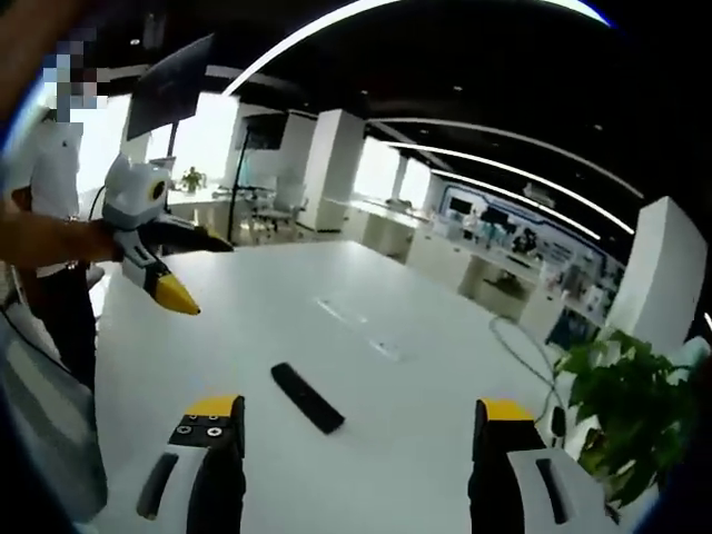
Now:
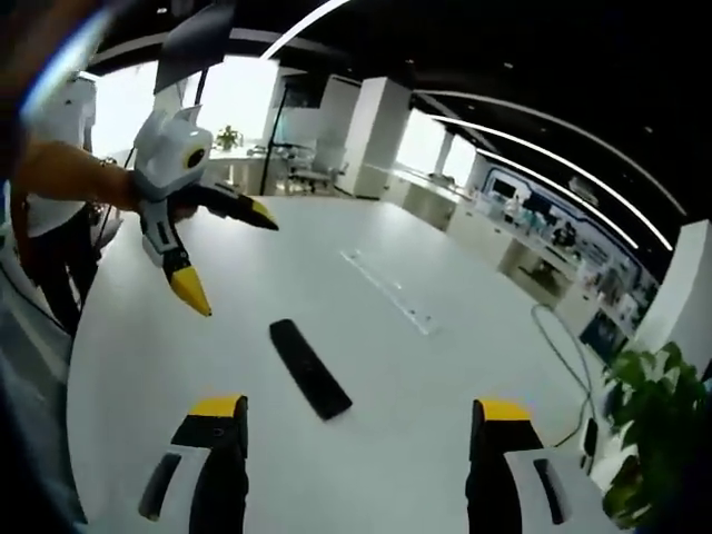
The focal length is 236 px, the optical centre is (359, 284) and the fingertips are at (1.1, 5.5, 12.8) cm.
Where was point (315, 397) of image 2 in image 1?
[315, 417]
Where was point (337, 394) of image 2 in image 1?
[331, 412]
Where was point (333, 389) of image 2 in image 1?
[326, 409]
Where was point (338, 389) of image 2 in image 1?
[331, 408]
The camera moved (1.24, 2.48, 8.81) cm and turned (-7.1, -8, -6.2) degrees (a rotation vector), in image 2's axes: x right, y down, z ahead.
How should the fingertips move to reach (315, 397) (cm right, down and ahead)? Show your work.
In image 1: (315, 417)
Lens distortion: too large to triangulate
Depth ≈ 23.5 cm
Right of the camera ≈ -4.8 cm
Down from the camera ≈ 12.4 cm
From the fingertips = (right, down, depth) - fingertips = (-4.8, 12.4, 23.5) - (1.1, 5.5, 12.8) = (-5.9, 6.9, 10.7) cm
Would the fingertips close on that exact spot? no
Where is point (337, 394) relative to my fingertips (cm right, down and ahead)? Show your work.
In image 1: (331, 412)
Lens distortion: too large to triangulate
Depth ≈ 24.5 cm
Right of the camera ≈ -2.4 cm
Down from the camera ≈ 12.4 cm
From the fingertips = (right, down, depth) - fingertips = (-2.4, 12.4, 24.5) - (1.1, 5.5, 12.8) = (-3.5, 6.9, 11.7) cm
Would the fingertips close on that exact spot? no
